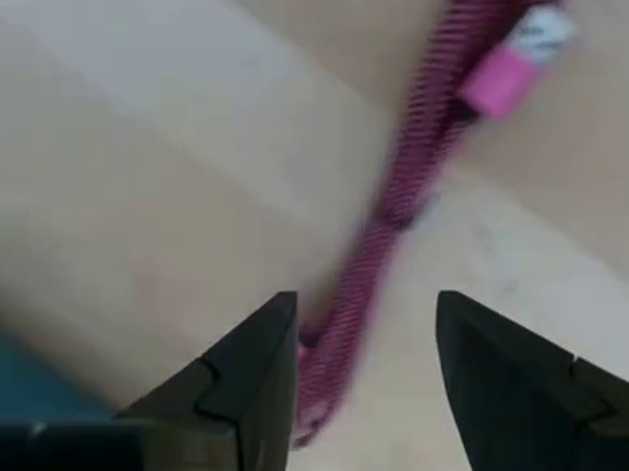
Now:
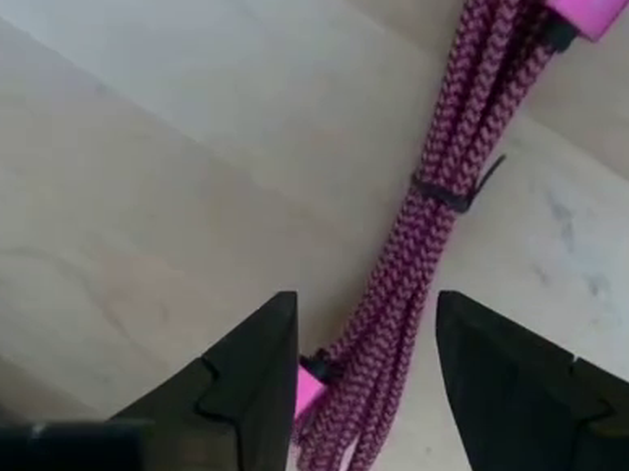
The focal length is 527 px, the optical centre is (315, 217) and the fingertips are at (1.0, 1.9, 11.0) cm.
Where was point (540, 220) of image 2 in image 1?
[468, 239]
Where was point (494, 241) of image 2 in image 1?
[435, 252]
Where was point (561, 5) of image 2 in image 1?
[469, 97]
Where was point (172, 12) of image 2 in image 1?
[203, 73]
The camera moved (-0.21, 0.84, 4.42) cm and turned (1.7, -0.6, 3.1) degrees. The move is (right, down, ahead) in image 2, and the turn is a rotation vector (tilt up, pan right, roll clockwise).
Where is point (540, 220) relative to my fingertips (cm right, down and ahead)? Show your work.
Match in image 1: (468, 239)
Lens distortion: small
Corrected for the turn = (468, 239) rotated by (-1.7, 0.6, -3.1) degrees = (476, 246)
Parallax in x = 476 − 540 = -64 px
Pixels from centre = 476 − 315 = 161 px
Depth = (focal length × move right − pixels from centre × move ahead) ÷ parallax = (527 × (-0.21) − 161 × 4.42) ÷ (-64) = (-110.67 − 711.62) ÷ (-64) = -822.29 ÷ (-64) = 12.8 cm
Right of the camera = (x − centre x) × depth ÷ focal length = (540 − 315) × 12.8 ÷ 527 = 5.5 cm
Down from the camera = (y − centre y) × depth ÷ focal length = (220 − 217) × 12.8 ÷ 527 = 0.1 cm
Offset = (right, down, depth) − fingertips = (5.5, 0.1, 12.8) − (1.0, 1.9, 11.0) = (4.5, -1.8, 1.8) cm
Between the fingers? no
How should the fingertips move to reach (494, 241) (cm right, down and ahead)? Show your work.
Match in image 1: (435, 252)
Lens distortion: small
Corrected for the turn = (435, 252) rotated by (-1.7, 0.6, -3.1) degrees = (443, 261)
Parallax in x = 443 − 494 = -51 px
Pixels from centre = 443 − 315 = 128 px
Depth = (focal length × move right − pixels from centre × move ahead) ÷ parallax = (527 × (-0.21) − 128 × 4.42) ÷ (-51) = (-110.67 − 565.76) ÷ (-51) = -676.43 ÷ (-51) = 13.3 cm
Right of the camera = (x − centre x) × depth ÷ focal length = (494 − 315) × 13.3 ÷ 527 = 4.5 cm
Down from the camera = (y − centre y) × depth ÷ focal length = (241 − 217) × 13.3 ÷ 527 = 0.6 cm
Offset = (right, down, depth) − fingertips = (4.5, 0.6, 13.3) − (1.0, 1.9, 11.0) = (3.5, -1.3, 2.3) cm
Between the fingers? no
